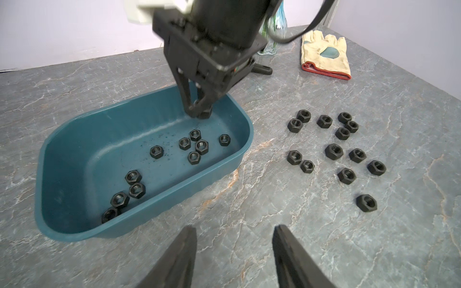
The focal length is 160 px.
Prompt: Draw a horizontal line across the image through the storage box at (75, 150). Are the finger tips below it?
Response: yes

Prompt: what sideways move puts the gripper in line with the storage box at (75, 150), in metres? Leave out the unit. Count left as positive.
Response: +0.222

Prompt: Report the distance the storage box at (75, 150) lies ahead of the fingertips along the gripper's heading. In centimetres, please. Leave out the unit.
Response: 13.7

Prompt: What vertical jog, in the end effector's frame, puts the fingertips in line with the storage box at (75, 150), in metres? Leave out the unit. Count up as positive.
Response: -0.025

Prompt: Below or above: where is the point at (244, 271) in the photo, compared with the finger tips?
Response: below

